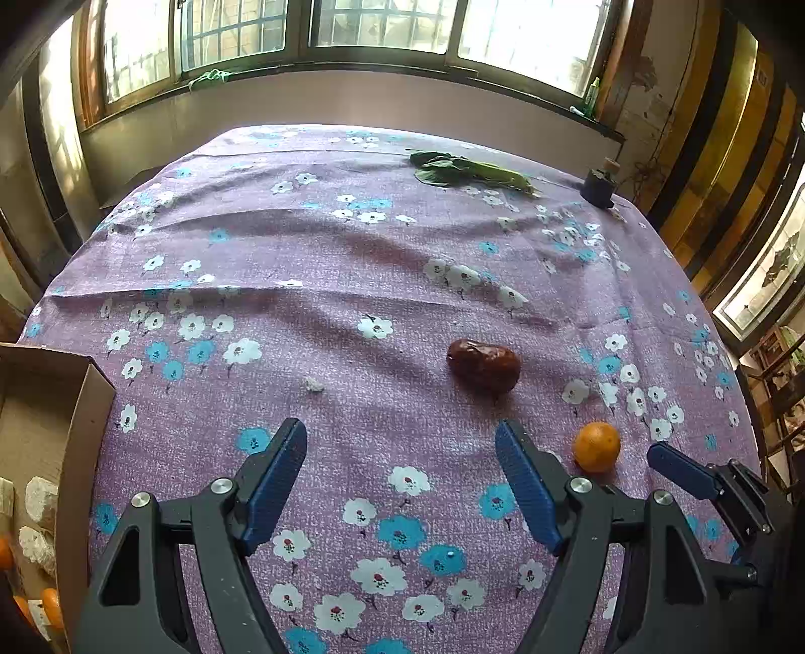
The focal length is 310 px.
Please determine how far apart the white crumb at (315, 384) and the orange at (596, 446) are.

approximately 7.0 inches

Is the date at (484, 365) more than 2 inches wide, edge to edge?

no

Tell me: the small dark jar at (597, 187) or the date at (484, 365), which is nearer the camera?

the date

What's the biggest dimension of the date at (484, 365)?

approximately 1.8 inches

